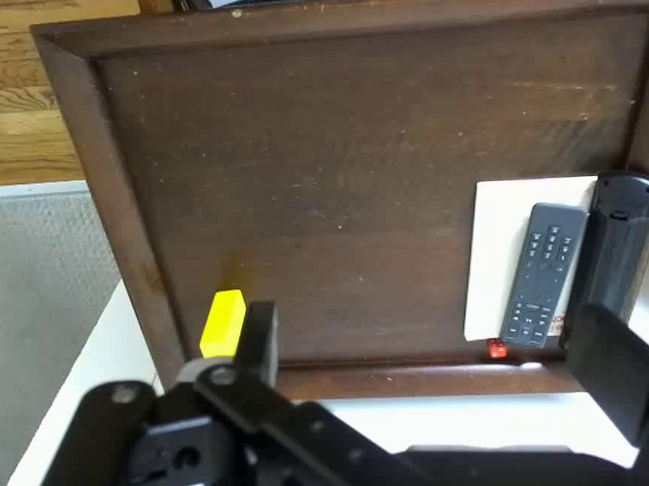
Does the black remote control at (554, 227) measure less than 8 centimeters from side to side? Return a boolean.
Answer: True
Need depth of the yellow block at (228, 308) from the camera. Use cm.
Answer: Looks like 57.4 centimeters.
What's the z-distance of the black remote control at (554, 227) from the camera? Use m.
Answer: Its depth is about 0.489 meters.
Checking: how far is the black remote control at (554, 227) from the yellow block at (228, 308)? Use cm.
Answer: Straight line: 32.6 centimeters.
